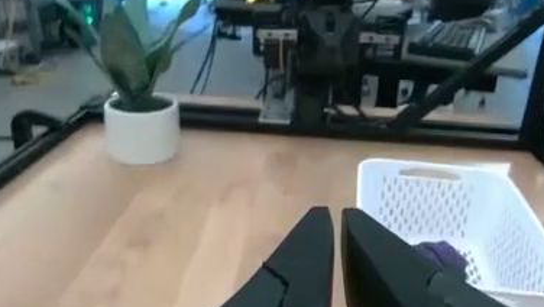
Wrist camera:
Q1. Can you see whether point (x=109, y=178) or point (x=401, y=193) is farther from the camera?
A1. point (x=109, y=178)

Q2. Out of point (x=288, y=109) and point (x=489, y=175), which is closer in?
A2. point (x=489, y=175)

Q3. Point (x=172, y=144) further away than point (x=230, y=120)? (Y/N)
A3. N.

